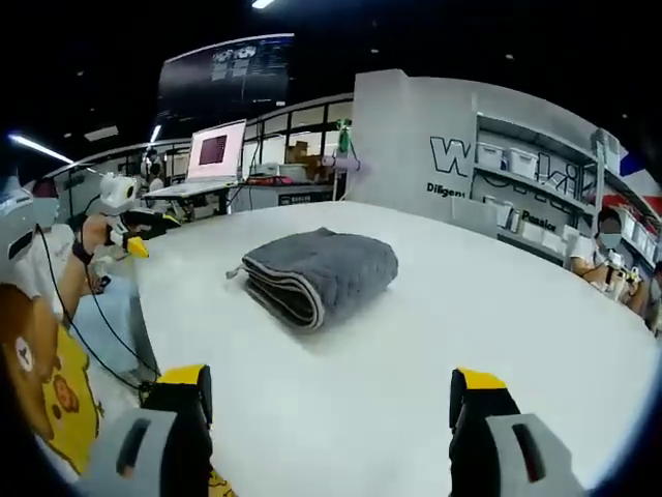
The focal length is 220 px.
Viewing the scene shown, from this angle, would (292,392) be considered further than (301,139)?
No

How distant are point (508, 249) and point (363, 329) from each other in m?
0.925

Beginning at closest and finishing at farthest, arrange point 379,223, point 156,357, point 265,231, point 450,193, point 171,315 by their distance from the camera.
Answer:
point 156,357 → point 171,315 → point 265,231 → point 379,223 → point 450,193

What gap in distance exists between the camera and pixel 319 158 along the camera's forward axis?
2737 millimetres

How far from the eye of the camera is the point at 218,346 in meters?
0.199

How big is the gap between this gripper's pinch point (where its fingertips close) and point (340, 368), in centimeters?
8.2

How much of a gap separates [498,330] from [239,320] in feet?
1.200

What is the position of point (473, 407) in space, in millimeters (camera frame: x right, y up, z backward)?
(57, -57, -60)

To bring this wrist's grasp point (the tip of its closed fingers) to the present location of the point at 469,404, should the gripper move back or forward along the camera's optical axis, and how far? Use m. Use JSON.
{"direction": "back", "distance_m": 0.065}

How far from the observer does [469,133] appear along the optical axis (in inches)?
73.75

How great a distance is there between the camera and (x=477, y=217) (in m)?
1.306

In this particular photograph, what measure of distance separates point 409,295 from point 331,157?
2.302 metres

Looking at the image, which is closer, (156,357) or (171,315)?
(156,357)

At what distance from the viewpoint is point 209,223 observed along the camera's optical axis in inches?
26.00

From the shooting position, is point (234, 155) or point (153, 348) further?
point (234, 155)

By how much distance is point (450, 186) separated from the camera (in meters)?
2.253

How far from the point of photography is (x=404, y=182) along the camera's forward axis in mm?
2555

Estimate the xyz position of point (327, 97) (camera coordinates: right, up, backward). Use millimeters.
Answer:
(-103, 3213, -3270)

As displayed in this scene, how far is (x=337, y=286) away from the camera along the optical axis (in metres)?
0.228

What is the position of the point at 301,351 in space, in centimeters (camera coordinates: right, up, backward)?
(-3.2, -8.9, -21.1)

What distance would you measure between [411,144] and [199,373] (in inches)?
116.29

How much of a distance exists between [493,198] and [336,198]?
78.13 inches

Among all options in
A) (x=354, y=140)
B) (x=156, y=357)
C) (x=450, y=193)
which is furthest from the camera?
(x=354, y=140)

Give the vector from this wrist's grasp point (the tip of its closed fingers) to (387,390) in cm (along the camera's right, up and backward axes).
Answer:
(3.9, -6.0, -4.4)

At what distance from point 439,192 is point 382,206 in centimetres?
80.2

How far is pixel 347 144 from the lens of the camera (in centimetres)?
236.4

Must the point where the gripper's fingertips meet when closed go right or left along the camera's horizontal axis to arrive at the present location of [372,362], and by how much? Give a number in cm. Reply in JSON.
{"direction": "right", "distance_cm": 3.0}
